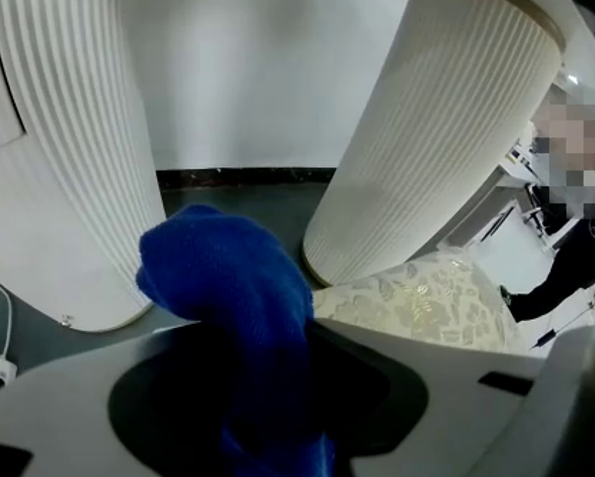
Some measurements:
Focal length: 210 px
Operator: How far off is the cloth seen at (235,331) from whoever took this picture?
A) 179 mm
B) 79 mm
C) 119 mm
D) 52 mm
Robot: B)
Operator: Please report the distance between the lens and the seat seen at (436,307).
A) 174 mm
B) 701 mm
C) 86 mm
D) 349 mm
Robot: A)
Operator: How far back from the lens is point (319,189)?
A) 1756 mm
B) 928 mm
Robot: B)
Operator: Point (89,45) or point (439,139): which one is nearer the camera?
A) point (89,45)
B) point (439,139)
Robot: A)
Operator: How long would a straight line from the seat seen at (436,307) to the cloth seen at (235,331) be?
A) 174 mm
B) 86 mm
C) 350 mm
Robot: A)
